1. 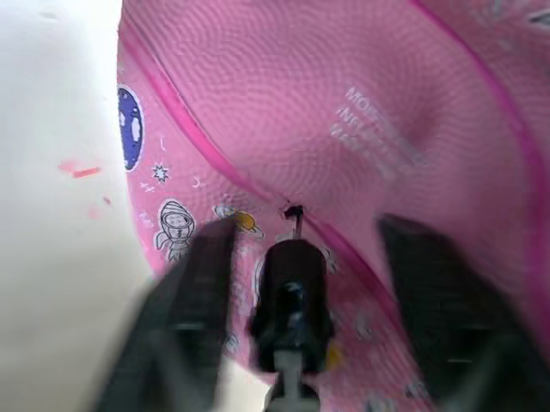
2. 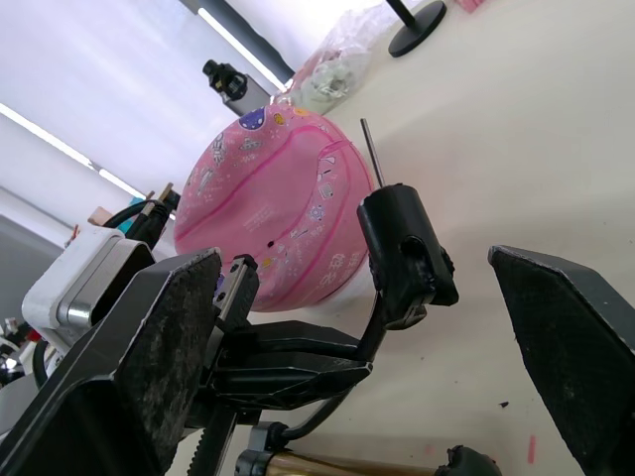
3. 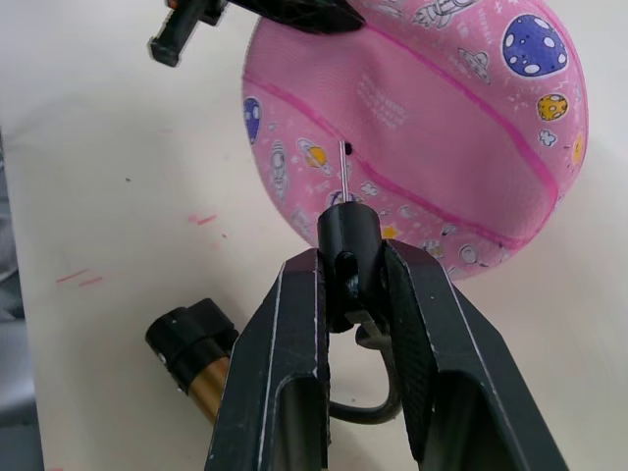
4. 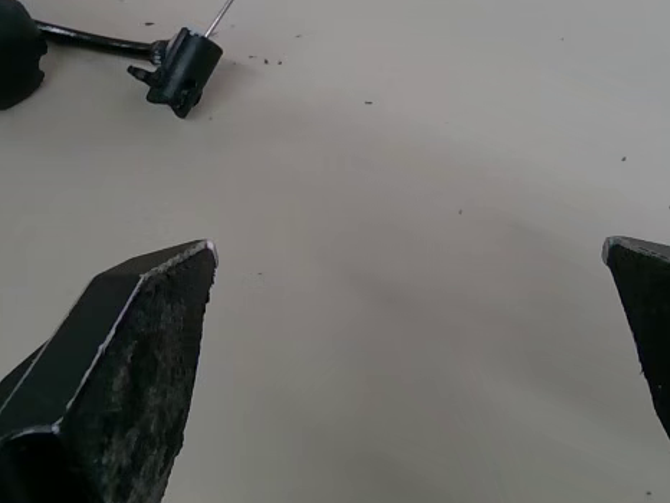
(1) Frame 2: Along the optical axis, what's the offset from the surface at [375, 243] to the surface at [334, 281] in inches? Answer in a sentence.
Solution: The offset in depth of the surface at [334, 281] relative to the surface at [375, 243] is 6.6in.
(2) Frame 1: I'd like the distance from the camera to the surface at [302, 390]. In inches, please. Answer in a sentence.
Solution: The camera sees the surface at [302, 390] at a depth of 3.1in.
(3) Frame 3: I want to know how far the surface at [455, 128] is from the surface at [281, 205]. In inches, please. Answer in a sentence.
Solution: The straight-line distance between the surface at [455, 128] and the surface at [281, 205] is 3.7in.
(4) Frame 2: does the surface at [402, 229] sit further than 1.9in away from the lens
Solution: Yes
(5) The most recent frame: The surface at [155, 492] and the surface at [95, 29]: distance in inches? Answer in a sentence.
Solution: A string stretched from the surface at [155, 492] to the surface at [95, 29] would measure 9.9in.
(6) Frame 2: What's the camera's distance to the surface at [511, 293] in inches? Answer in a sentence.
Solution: The surface at [511, 293] lies at roughly 3.7in from the camera.
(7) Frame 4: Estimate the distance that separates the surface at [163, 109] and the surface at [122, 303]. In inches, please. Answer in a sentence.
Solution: The vector from the surface at [163, 109] to the surface at [122, 303] has a length of 6.9in.
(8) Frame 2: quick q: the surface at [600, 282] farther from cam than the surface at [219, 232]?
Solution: No
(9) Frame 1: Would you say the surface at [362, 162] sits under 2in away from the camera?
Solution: No
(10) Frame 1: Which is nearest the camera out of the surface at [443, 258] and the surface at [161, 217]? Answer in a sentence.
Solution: The nearer to the camera, of the surface at [443, 258] and the surface at [161, 217], is the surface at [443, 258].
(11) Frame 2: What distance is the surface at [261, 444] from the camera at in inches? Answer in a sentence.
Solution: The z-distance from the camera to the surface at [261, 444] is 9.1in.
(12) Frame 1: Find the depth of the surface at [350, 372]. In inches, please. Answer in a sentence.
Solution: Seen from the camera, the surface at [350, 372] lies at a depth of 3.7in.
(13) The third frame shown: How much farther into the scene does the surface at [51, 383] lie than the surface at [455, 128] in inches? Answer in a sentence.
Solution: Seen from the camera, the surface at [51, 383] lies further off than the surface at [455, 128] by about 2.4in.
